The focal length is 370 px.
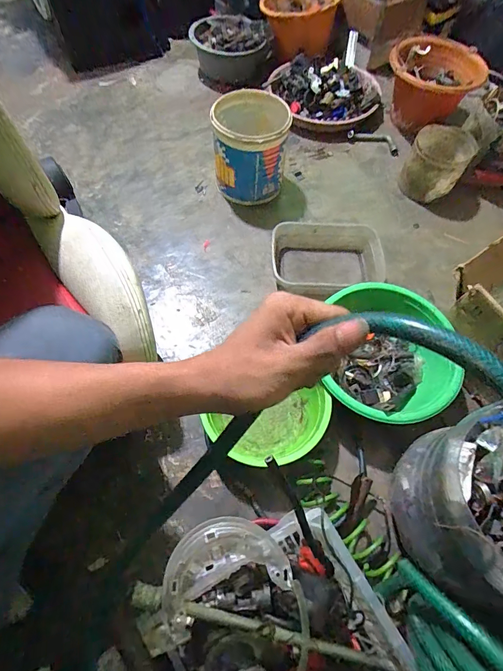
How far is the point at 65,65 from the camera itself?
123.2 cm

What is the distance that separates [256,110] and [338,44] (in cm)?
69.9

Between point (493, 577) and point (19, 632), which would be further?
point (19, 632)

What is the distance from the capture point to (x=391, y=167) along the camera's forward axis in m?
1.08

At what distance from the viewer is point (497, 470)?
448 millimetres

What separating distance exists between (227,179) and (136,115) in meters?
0.42

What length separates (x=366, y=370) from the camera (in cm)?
72.6

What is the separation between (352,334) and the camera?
224 mm

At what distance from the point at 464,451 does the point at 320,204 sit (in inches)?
27.07

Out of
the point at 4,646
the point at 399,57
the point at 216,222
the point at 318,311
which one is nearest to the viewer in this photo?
the point at 318,311

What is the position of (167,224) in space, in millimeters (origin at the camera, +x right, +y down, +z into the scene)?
(-212, -279, 934)

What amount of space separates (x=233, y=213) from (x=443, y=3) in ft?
3.24

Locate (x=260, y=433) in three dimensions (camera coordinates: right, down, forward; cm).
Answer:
(1.7, 18.5, 69.8)

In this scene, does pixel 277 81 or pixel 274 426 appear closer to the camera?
pixel 274 426

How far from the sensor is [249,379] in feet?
0.81

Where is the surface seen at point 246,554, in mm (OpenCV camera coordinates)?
(-6, 273, 461)

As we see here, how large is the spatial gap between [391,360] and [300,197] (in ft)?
1.57

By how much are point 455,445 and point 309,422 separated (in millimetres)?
276

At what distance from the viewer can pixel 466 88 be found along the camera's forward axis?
101.7 centimetres

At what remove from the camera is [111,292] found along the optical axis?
55.6 centimetres

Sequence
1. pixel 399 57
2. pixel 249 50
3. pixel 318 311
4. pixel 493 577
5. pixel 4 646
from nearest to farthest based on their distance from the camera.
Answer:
pixel 318 311 → pixel 493 577 → pixel 4 646 → pixel 399 57 → pixel 249 50

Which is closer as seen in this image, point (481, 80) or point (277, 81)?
point (481, 80)

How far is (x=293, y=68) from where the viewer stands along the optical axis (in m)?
1.15
